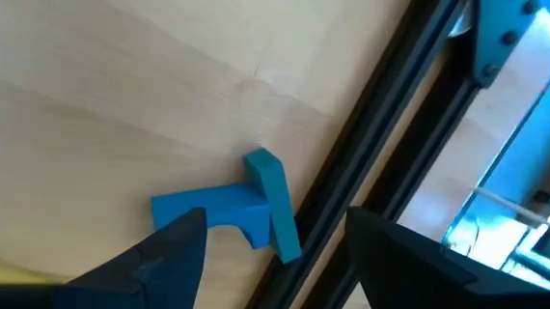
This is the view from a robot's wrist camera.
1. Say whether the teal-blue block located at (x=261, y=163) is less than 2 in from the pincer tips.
no
